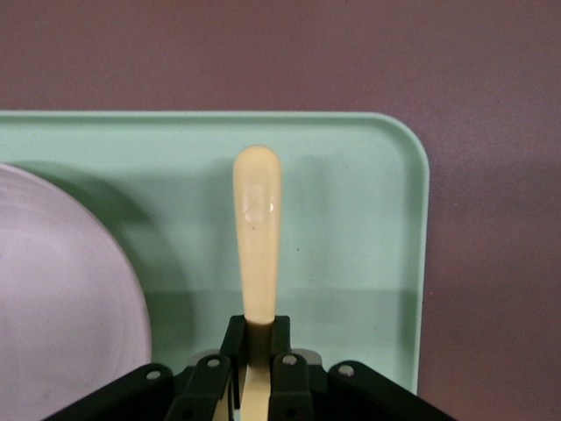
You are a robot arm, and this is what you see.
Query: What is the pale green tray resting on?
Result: The pale green tray is resting on a brownish-purple surface.
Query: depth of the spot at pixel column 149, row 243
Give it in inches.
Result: 7.8
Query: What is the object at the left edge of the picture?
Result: It is a round, pale pinkish-lilac dish, only partly in view.
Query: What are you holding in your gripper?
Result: A pale-yellow utensil with a rounded handle
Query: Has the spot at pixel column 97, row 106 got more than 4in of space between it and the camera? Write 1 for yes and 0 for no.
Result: 1
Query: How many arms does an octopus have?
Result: Eight
